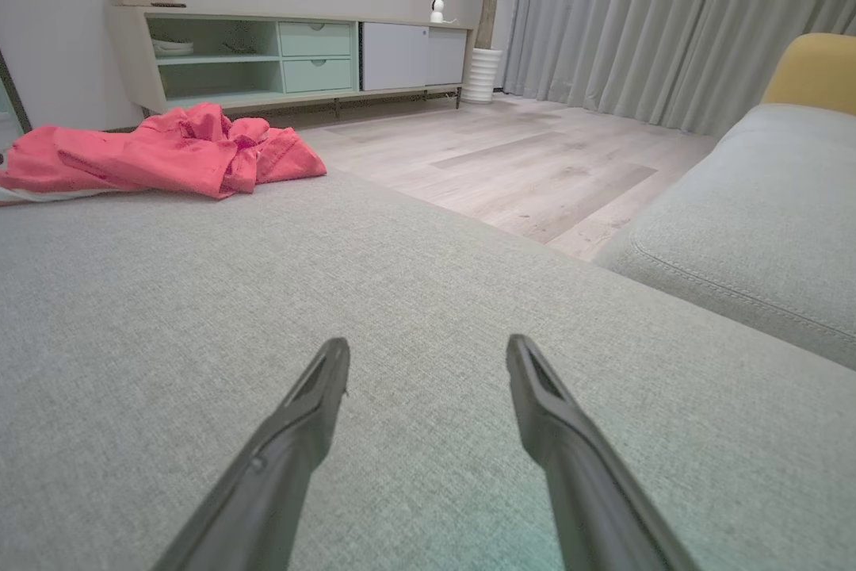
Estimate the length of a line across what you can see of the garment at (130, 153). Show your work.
Actual size ≈ 27.1 cm
Opposite edges: (7, 158), (309, 147)
Size in pixels = √((309 − 7)² + (158 − 147)²) = 302 px
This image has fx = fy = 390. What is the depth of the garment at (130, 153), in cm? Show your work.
Distance from the camera = focal length × actual size / size in pixels = 390 × 27.1 / 302 = 35.0 cm
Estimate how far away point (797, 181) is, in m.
0.560
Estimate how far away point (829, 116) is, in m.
1.400
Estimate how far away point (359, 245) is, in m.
0.271
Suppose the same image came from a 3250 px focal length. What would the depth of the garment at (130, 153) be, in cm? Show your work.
Distance from the camera = focal length × actual size / size in pixels = 3250 × 27.1 / 302 = 291.6 cm
